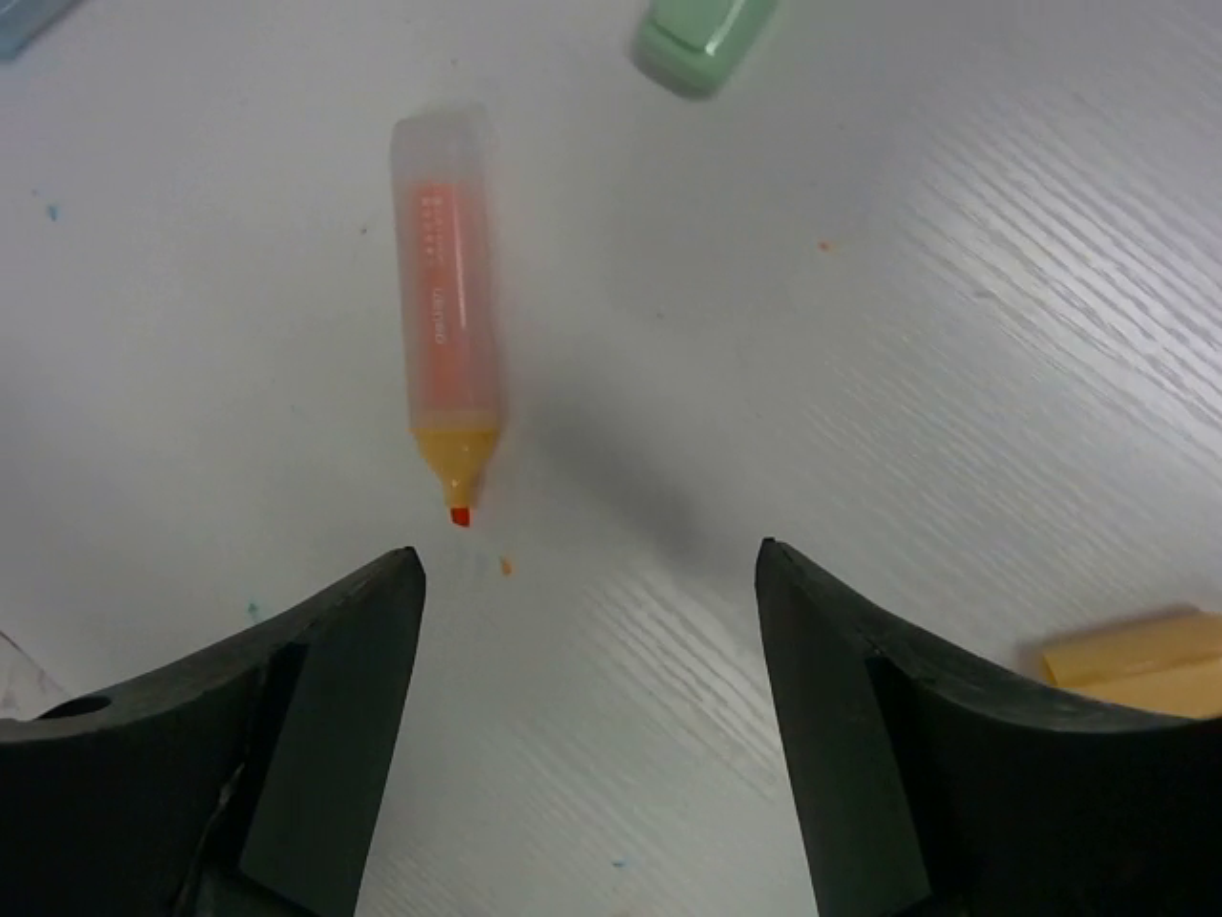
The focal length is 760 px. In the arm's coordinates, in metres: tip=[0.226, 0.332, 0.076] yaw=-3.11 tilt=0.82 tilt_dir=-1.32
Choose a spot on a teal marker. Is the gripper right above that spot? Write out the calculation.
Teal marker: pixel (694, 42)
Spot straight below the gripper: (639, 523)
Error right in the picture ≈ 0.018 m
Error up in the picture ≈ 0.109 m
Picture right, in the arm's axes = (cos(yaw), sin(yaw)) = (cos(-3.11), sin(-3.11)) = (-1.000, -0.032)
Picture up, in the arm's axes = (-sin(yaw), cos(yaw)) = (0.032, -1.000)
Move = error right * picture right + error up * picture up = 0.018 * (-1.000, -0.032) + 0.109 * (0.032, -1.000) = (-0.015, -0.110) m
Goal = tip + move = (0.226, 0.332) + (-0.015, -0.110) = (0.211, 0.222) m
Distance to move = sqrt((-0.015)^2 + (-0.110)^2) = 0.111 m
Lined up (within 0.02 m)? 0.111 >= 0.02, so no
